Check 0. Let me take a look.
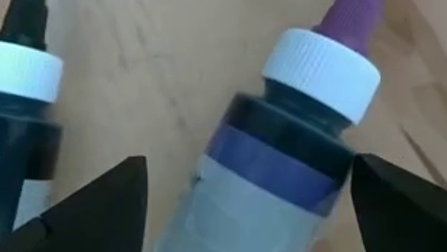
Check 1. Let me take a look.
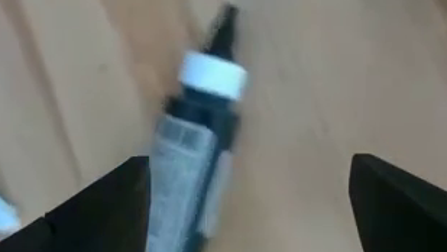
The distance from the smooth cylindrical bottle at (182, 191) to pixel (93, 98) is 8.2cm.
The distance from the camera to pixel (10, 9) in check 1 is 25.5cm.
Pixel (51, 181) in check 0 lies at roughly 14.1cm from the camera.
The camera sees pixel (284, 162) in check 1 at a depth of 21.4cm.
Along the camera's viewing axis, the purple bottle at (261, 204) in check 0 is 10.3cm out.
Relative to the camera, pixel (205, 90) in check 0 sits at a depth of 14.4cm.
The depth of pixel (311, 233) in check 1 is 21.1cm.
